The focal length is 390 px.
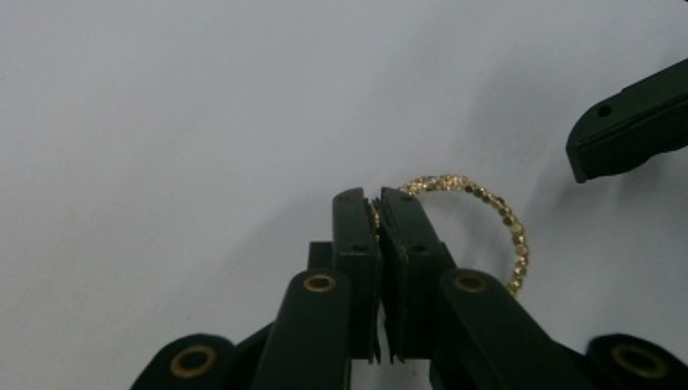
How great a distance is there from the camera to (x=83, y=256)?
4.10 inches

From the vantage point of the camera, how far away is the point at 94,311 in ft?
0.322

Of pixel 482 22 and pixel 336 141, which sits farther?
pixel 482 22

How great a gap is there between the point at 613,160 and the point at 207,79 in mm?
125

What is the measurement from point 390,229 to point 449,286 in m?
0.022

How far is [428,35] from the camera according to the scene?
0.153 meters

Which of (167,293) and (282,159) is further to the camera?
(282,159)

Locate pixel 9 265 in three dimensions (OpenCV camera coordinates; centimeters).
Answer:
(-9.1, 1.9, 10.1)

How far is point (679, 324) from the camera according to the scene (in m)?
0.111

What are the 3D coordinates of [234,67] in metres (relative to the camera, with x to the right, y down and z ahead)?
(-0.039, -0.046, 0.138)

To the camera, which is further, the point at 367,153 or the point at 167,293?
the point at 367,153

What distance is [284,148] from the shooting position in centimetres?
12.5

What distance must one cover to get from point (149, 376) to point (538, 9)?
186mm

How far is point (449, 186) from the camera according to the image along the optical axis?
122mm

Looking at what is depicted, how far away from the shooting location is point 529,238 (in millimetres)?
118

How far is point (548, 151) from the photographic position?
133mm

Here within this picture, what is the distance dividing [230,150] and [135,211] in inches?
1.31

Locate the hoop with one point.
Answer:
(502,220)
